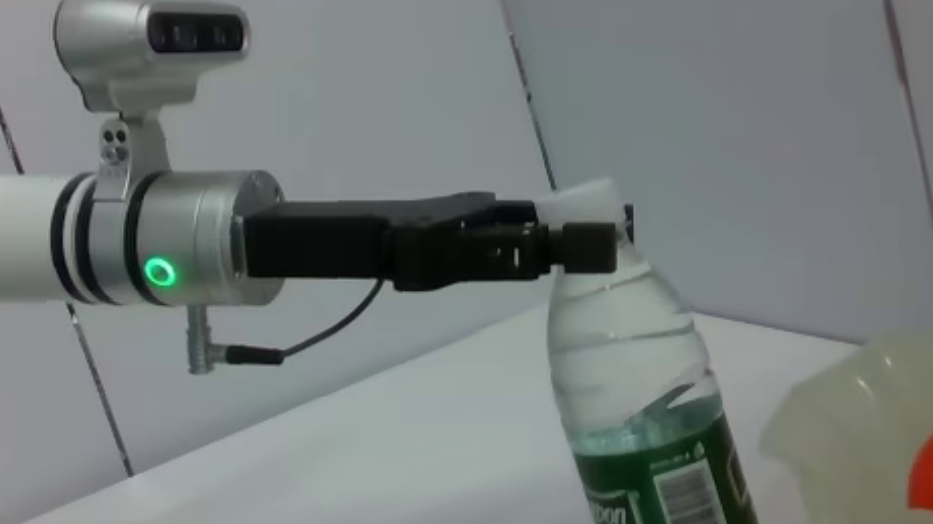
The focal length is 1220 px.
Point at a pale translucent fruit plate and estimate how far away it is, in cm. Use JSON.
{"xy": [851, 427], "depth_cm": 57.0}
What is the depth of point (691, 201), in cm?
86.9
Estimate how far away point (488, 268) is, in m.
0.46
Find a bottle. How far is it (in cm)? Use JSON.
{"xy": [638, 397], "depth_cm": 44.5}
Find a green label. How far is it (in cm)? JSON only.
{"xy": [674, 518], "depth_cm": 44.5}
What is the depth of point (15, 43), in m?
0.87
